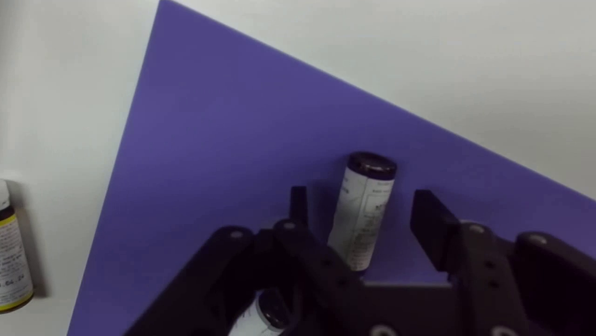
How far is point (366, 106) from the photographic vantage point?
0.558 ft

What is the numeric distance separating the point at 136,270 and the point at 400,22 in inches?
8.04

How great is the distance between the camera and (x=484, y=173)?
176 millimetres

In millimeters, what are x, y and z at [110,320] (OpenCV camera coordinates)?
(-125, 100, 226)

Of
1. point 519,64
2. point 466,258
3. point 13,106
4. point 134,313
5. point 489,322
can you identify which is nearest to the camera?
point 489,322

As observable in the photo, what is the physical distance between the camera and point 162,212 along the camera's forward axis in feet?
0.647

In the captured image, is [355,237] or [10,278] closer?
[355,237]

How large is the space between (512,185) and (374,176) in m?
0.079

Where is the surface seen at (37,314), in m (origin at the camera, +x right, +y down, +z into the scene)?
(-0.177, 0.097, 0.230)

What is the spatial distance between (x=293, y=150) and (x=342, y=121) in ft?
0.097

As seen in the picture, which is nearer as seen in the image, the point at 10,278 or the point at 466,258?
the point at 466,258

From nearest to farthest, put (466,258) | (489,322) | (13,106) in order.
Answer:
(489,322)
(466,258)
(13,106)

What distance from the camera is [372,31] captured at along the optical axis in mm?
160

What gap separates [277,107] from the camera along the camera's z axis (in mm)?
173

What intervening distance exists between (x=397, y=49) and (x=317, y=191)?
81mm

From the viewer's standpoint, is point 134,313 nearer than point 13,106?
No

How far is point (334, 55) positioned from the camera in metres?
0.164

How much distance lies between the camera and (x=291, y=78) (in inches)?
6.63

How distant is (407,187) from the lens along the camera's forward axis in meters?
0.181

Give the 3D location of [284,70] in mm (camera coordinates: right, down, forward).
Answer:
(-8, -49, 168)

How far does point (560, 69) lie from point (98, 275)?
0.914ft

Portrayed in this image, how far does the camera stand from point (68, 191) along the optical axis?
198 mm
